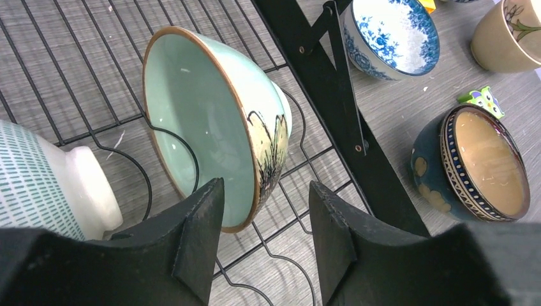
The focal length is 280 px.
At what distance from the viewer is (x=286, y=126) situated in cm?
14.9

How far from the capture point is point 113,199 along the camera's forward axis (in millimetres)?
140

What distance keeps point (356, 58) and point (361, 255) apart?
26.8 centimetres

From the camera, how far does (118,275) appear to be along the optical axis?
0.162 feet

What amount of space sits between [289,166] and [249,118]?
0.15 metres

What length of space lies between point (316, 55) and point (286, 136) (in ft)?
0.38

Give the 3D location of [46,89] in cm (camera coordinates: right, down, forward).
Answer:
(-16.4, -4.8, 19.9)

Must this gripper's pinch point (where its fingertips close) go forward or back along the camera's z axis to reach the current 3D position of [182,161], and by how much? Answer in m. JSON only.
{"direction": "forward", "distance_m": 0.054}

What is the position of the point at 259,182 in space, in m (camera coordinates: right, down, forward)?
(-0.005, 0.013, 0.125)

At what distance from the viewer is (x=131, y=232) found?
7.8 centimetres

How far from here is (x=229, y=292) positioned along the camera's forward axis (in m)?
0.21

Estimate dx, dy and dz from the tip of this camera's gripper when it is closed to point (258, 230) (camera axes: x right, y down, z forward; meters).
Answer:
(-0.008, 0.045, 0.080)

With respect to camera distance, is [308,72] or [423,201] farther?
[423,201]

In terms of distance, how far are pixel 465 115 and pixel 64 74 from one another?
35.8cm

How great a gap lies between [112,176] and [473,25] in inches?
22.69

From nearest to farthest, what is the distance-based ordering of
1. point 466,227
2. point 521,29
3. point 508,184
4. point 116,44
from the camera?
point 466,227 < point 116,44 < point 508,184 < point 521,29

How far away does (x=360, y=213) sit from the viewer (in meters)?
0.10

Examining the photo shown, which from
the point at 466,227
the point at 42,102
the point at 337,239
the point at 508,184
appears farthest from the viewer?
the point at 508,184

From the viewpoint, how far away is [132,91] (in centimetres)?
22.1

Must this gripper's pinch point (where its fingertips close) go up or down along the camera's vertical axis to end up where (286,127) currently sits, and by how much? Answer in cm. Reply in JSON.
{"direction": "up", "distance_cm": 3.2}

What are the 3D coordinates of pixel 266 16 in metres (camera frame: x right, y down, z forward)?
(-0.003, -0.140, 0.276)

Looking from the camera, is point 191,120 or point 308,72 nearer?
point 191,120

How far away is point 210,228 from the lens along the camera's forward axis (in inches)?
4.33

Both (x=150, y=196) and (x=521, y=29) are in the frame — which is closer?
(x=150, y=196)

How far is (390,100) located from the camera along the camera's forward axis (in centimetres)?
33.5

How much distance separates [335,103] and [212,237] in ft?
0.54

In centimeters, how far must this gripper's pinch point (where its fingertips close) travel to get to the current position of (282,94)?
6.2
